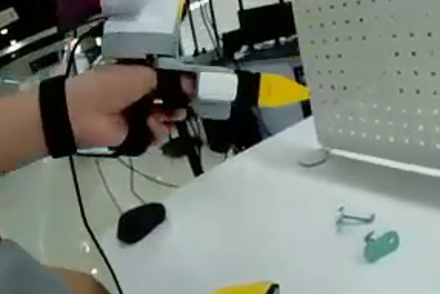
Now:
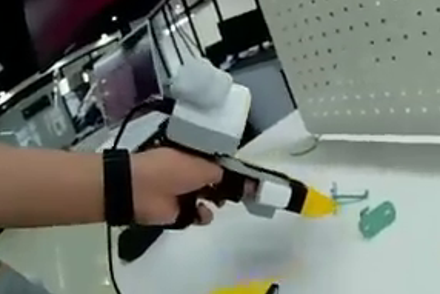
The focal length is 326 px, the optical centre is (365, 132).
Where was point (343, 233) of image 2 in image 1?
[348, 254]
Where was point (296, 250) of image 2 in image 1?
[300, 263]
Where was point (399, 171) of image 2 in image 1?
[405, 200]
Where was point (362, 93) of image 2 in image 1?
[380, 118]
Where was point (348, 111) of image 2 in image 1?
[363, 132]
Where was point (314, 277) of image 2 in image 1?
[316, 292]
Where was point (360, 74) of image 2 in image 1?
[382, 100]
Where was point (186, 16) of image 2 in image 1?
out of view
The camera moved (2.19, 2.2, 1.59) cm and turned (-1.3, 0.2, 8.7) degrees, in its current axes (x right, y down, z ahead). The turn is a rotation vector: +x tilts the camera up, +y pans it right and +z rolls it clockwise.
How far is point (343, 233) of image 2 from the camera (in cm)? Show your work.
Match in image 1: (348, 254)
Lens distortion: too large to triangulate
Estimated depth ≈ 33.4 cm
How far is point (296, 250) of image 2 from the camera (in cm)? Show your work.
Match in image 1: (300, 263)
Lens distortion: too large to triangulate
Estimated depth ≈ 32.7 cm
